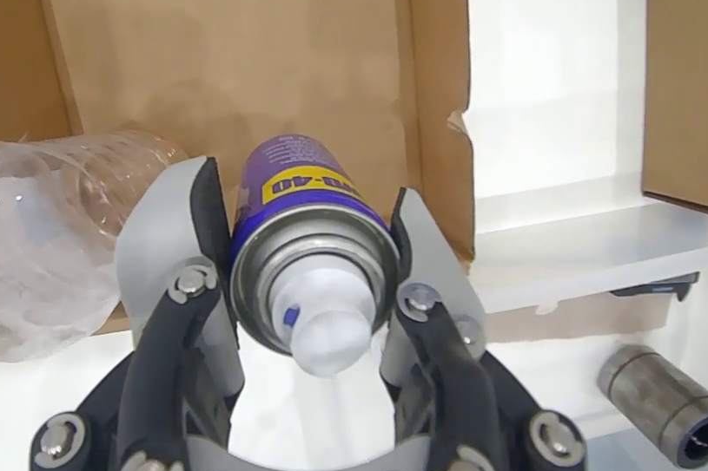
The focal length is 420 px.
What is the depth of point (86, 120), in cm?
23.5
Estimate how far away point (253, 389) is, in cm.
29.0
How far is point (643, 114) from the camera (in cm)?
26.7
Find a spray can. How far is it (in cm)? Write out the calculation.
Location: (314, 259)
Edges: (233, 244), (398, 268)
Apparent size = sqrt((398 - 233)^2 + (268 - 244)^2) = 167 px
Actual size: about 4.4 cm
Depth = focal length * actual size / apparent size = 420 * 4.4 / 167 = 11.1 cm
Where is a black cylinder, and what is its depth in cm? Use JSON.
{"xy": [678, 415], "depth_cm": 24.8}
